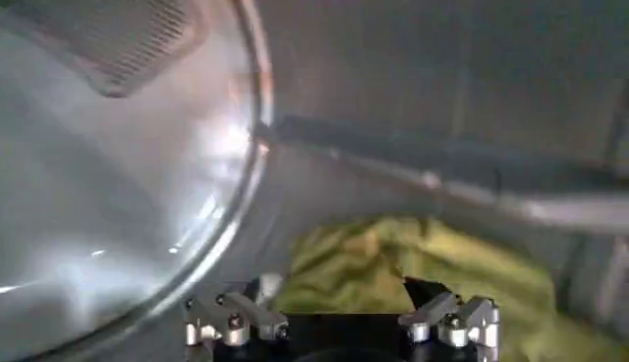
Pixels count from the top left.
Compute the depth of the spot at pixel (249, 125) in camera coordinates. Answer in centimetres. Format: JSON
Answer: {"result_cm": 51}
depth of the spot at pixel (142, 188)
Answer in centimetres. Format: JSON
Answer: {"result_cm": 46}
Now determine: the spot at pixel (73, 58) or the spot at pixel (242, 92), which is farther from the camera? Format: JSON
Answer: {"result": "spot at pixel (242, 92)"}
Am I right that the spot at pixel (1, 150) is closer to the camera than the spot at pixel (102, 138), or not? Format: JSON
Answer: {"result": true}
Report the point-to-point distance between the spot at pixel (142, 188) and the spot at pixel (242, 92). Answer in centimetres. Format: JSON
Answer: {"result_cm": 20}
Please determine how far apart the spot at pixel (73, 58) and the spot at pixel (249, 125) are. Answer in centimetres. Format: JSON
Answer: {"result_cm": 23}
